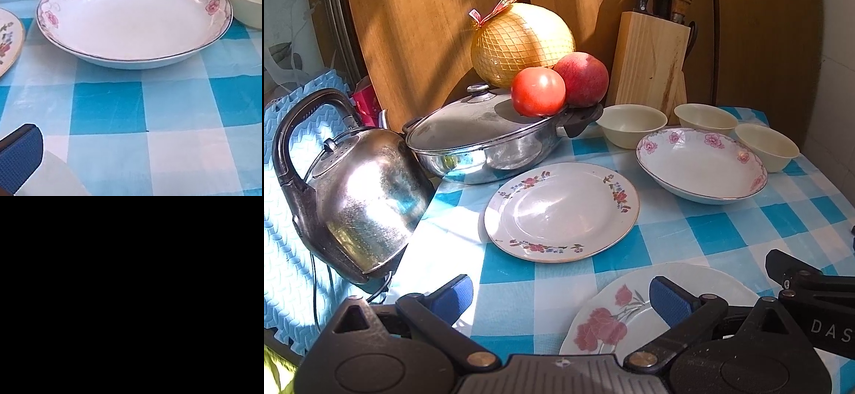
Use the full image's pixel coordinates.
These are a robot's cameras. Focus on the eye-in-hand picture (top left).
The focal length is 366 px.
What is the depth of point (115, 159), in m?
0.23
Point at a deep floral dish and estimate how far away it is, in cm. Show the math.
Position in the image: (135, 20)
Endpoints: (36, 13), (231, 20)
Apparent size = sqrt((231 - 36)^2 + (20 - 13)^2) = 195 px
Real size ≈ 17.7 cm
Distance = focal length * real size / apparent size = 366 * 17.7 / 195 = 33.2 cm
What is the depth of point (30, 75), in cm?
30.1
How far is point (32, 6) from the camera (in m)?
0.40
